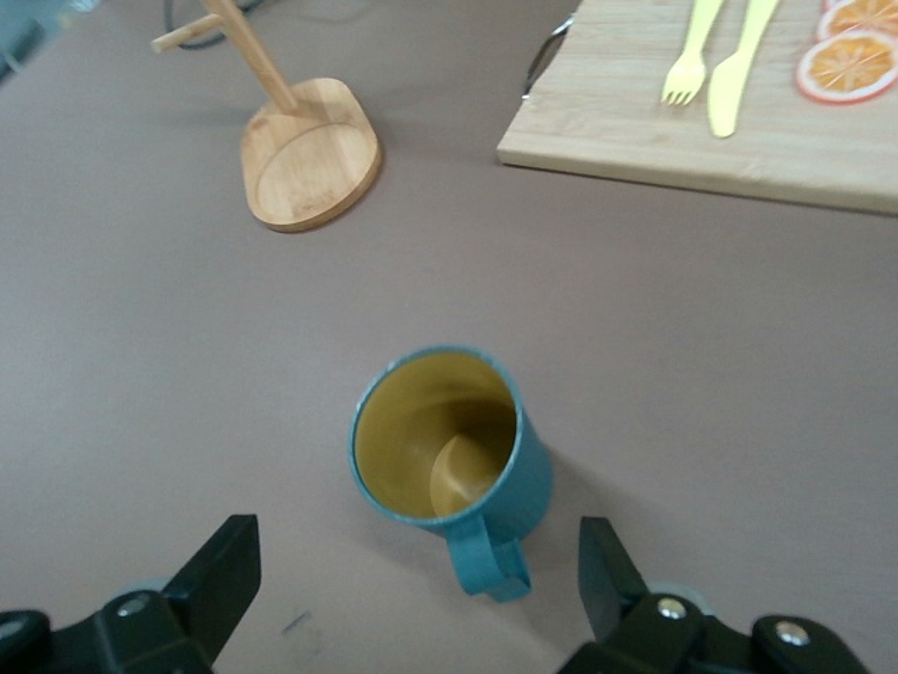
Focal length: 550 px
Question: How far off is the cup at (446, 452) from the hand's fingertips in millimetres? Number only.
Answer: 167

